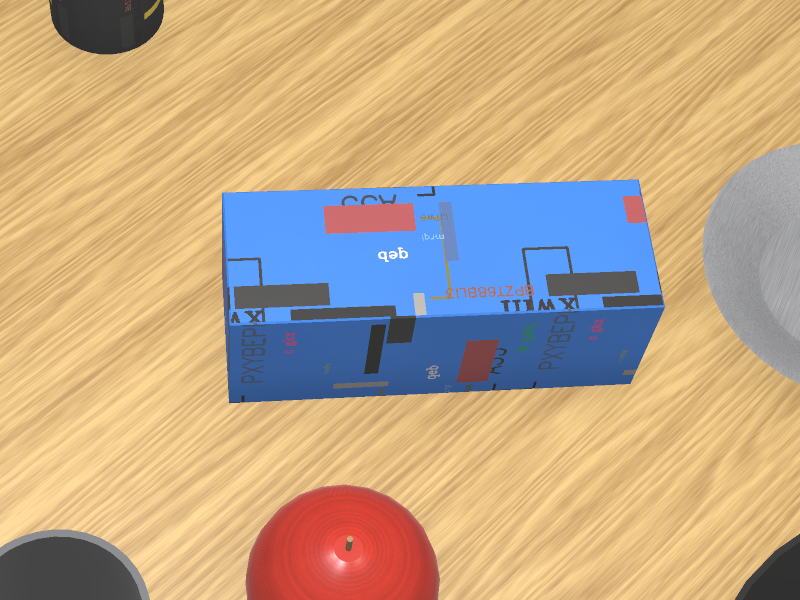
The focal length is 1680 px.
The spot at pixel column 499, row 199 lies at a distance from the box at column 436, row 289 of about 59 mm.
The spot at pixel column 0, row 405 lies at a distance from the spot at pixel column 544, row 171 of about 307 mm.
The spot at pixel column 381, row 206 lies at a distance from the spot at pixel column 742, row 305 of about 198 mm.
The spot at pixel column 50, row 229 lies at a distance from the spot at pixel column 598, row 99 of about 304 mm.
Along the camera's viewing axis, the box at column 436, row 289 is 758 mm out.
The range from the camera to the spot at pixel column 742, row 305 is 844 mm.
